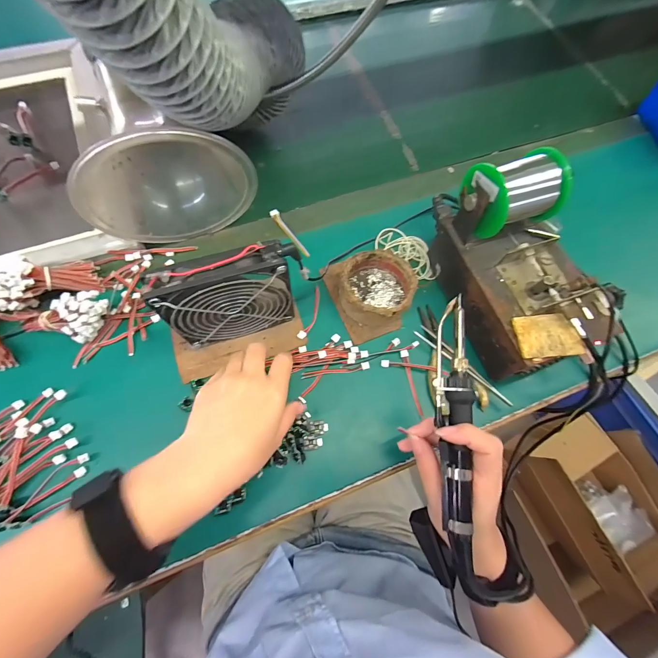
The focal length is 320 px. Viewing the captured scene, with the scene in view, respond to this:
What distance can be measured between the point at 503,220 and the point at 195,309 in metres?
0.296

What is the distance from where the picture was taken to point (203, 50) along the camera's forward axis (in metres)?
0.241

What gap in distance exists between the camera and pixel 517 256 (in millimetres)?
333

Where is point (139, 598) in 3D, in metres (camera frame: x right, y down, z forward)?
(-0.296, 0.424, 0.499)

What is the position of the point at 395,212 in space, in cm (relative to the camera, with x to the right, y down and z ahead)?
(9.4, -16.5, 45.6)

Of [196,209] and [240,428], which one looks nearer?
[240,428]

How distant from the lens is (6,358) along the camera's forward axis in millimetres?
338

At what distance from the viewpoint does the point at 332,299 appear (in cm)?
39.8

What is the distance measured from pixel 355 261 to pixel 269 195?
187 millimetres

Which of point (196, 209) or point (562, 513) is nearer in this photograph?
point (196, 209)

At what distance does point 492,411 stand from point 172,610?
0.850 metres

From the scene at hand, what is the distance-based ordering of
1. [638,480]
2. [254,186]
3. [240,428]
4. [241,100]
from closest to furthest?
[240,428] < [241,100] < [254,186] < [638,480]

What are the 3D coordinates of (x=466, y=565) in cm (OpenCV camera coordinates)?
(10.2, 17.5, 23.6)

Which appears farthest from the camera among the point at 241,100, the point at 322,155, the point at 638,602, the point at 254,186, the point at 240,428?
the point at 638,602

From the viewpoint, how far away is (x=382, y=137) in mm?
497

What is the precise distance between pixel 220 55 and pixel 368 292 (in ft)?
0.854

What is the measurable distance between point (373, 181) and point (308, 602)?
1.694 ft

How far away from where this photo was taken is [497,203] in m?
0.303

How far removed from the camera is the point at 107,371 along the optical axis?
0.350 m

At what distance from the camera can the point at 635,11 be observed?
779mm

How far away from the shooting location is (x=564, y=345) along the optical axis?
0.997 feet

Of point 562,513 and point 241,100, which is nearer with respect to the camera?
point 241,100

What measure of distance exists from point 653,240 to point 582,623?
0.668m
